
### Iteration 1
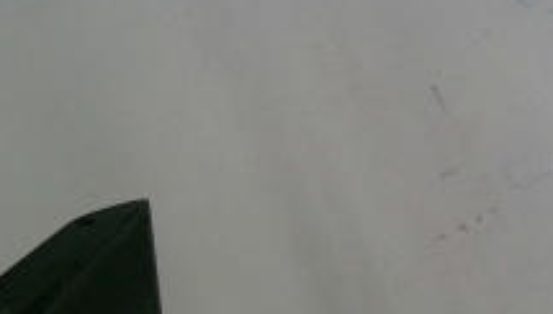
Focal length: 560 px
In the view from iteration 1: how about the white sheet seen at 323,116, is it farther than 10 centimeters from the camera yes

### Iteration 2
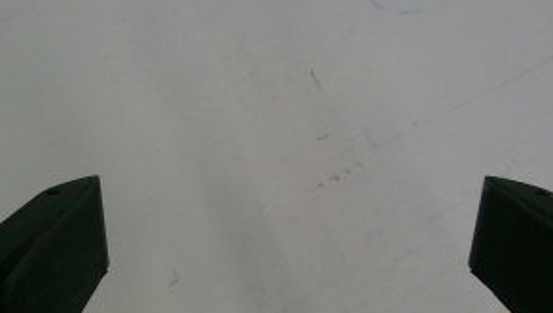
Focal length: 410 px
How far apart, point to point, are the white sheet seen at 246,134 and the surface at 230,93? approximately 2.9 centimeters
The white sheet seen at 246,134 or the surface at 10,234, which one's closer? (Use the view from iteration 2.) the surface at 10,234
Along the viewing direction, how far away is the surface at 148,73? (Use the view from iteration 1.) approximately 29.6 centimeters
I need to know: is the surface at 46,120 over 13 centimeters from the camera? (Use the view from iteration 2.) yes
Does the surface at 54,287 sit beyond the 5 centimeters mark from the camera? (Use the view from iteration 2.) yes
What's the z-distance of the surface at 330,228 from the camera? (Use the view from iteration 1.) approximately 26.4 centimeters
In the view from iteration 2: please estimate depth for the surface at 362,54 approximately 28.7 centimeters
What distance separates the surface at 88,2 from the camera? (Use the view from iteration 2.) approximately 27.8 centimeters
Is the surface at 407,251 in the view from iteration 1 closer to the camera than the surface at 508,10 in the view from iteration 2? yes
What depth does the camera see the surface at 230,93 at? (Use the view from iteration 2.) approximately 27.1 centimeters
